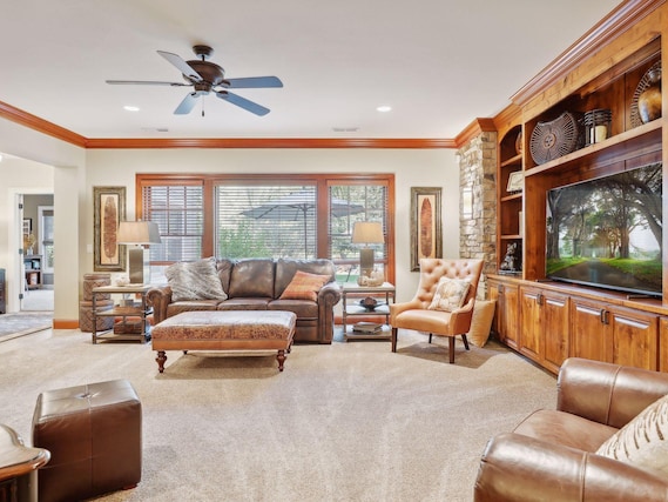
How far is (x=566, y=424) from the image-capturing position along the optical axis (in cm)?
164

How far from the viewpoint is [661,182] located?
266 centimetres

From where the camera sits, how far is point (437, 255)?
6.00m

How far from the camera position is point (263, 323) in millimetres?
3731

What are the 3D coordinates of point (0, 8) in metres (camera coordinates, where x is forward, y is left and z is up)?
(2.68, 2.10, 1.52)

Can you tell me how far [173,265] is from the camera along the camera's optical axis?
552cm

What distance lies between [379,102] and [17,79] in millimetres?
3389

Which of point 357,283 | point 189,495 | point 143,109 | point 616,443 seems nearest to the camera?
point 616,443

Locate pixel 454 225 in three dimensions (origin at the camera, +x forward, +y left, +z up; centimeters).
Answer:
(604, -173, 37)

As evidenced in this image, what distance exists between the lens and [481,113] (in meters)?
4.89

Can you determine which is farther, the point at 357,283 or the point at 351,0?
the point at 357,283

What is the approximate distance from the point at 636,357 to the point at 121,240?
5.27 m

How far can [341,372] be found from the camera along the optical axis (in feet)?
12.6

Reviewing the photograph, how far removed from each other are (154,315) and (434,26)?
4.07 m

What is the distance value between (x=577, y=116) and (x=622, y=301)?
1927 mm

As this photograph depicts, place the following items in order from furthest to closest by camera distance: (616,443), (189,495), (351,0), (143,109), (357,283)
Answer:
1. (357,283)
2. (143,109)
3. (351,0)
4. (189,495)
5. (616,443)

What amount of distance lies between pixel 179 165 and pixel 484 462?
5813 millimetres

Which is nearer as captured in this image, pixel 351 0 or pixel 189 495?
pixel 189 495

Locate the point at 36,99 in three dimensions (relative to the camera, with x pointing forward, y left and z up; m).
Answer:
(4.34, 3.03, 1.55)

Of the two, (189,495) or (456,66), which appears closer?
(189,495)

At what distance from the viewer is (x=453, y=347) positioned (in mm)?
4074

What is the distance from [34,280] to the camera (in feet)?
33.5

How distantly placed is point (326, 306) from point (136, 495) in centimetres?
308
